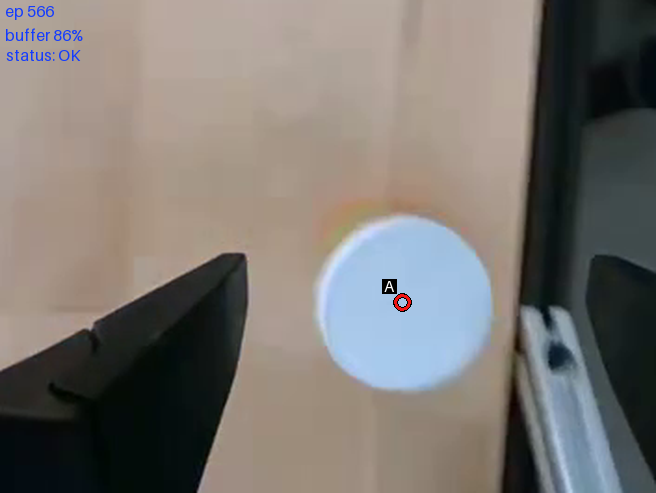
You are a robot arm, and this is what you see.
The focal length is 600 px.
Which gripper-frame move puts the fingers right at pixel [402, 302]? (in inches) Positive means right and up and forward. [-0.1, -1.3, 1.9]
